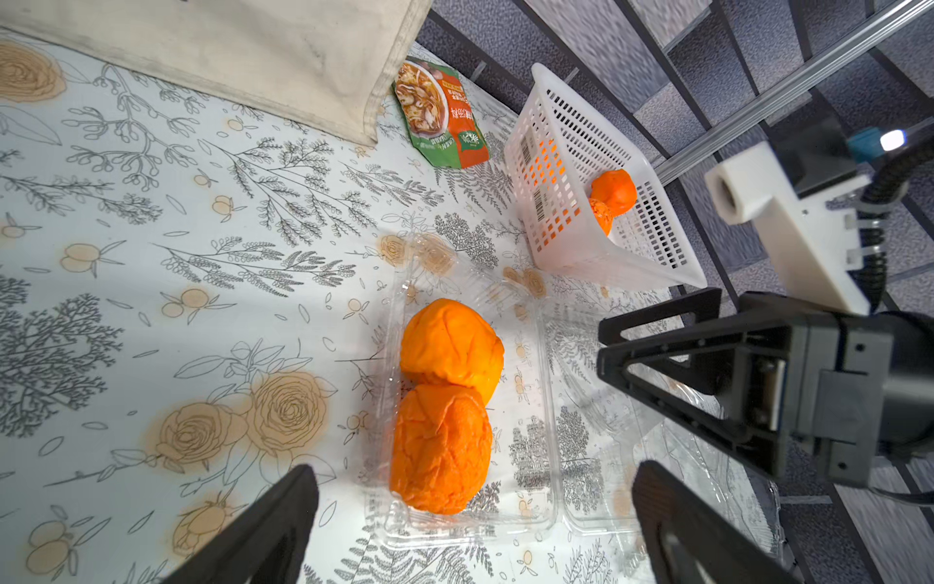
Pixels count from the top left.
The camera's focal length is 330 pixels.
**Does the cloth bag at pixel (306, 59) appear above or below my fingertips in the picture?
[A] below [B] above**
B

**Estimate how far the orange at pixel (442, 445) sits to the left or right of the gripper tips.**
left: 16 millimeters

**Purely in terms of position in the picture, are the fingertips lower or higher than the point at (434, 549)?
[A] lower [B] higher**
B

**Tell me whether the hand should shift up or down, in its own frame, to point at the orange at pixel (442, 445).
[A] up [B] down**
B

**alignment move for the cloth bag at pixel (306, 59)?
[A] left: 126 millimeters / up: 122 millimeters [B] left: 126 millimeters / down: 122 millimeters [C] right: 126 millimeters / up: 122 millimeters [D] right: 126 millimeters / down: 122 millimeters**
A

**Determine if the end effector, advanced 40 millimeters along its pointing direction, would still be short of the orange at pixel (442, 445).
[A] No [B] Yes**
B

